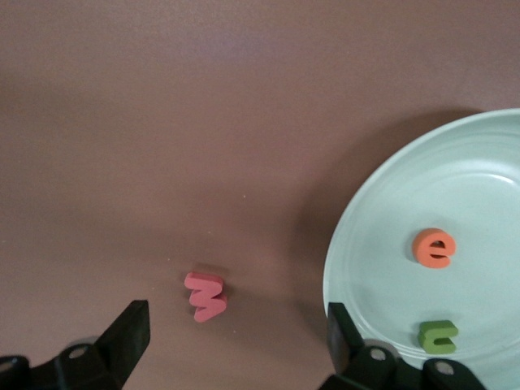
[request] To line the tool tip up with the green plate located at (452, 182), do you move up or down in the image?
[reply] up
